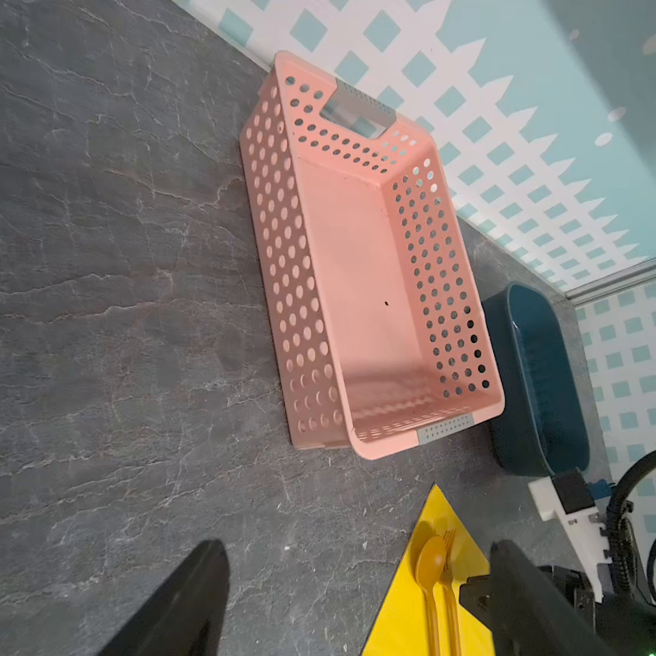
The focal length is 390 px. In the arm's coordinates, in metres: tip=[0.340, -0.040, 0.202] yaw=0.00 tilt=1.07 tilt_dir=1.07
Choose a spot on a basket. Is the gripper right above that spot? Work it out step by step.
Basket: pixel (377, 318)
Where the gripper would land: (132, 545)
Offset right in the image ~ 0.197 m
Offset up in the image ~ 0.197 m
Image right, in the arm's axes = (cos(yaw), sin(yaw)) = (cos(0.00), sin(0.00)) = (1.000, 0.000)
Image up, in the arm's axes = (-sin(yaw), cos(yaw)) = (0.000, 1.000)
Move = offset right * image right + offset up * image up = 0.197 * (1.000, 0.000) + 0.197 * (0.000, 1.000) = (0.197, 0.197) m
Goal = tip + move = (0.340, -0.040) + (0.197, 0.197) = (0.537, 0.157) m
Length of the move = sqrt(0.197**2 + 0.197**2) = 0.279 m
Lined up (within 0.02 m)? 0.279 >= 0.02, so no
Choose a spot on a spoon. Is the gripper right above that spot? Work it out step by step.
Spoon: pixel (432, 558)
Where the gripper would land: (132, 545)
Offset right in the image ~ 0.250 m
Offset up in the image ~ -0.018 m
Image right, in the arm's axes = (cos(yaw), sin(yaw)) = (cos(0.00), sin(0.00)) = (1.000, 0.000)
Image up, in the arm's axes = (-sin(yaw), cos(yaw)) = (0.000, 1.000)
Move = offset right * image right + offset up * image up = 0.250 * (1.000, 0.000) + (-0.018) * (0.000, 1.000) = (0.250, -0.018) m
Goal = tip + move = (0.340, -0.040) + (0.250, -0.018) = (0.590, -0.058) m
Length of the move = sqrt(0.250**2 + (-0.018)**2) = 0.251 m
Lined up (within 0.02 m)? 0.251 >= 0.02, so no
